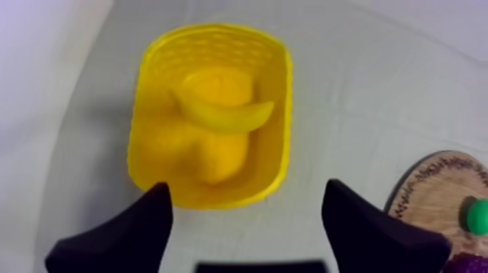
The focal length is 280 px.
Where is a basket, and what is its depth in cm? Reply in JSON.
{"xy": [209, 145], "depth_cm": 43.5}
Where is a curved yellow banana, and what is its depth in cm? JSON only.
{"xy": [236, 120], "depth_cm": 43.1}
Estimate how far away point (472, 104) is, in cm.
45.3
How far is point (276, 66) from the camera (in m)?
0.367
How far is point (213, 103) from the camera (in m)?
0.446
